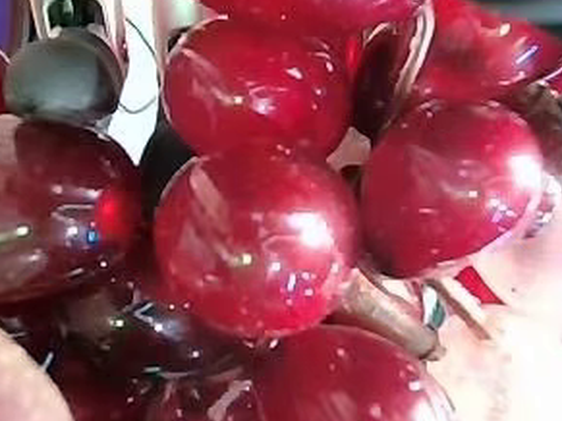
Query: Give the depth of the point at (70, 211) relative to the camera. Roughly is fine.
Result: About 3 in.
Query: How far apart are the point at (421, 331) and the point at (487, 51) in real space, point to point? Roughly is fine.
Result: About 2 in.
Query: How much distance separates the camera from the point at (476, 47)? Roughly is fine.
Result: About 3 in.
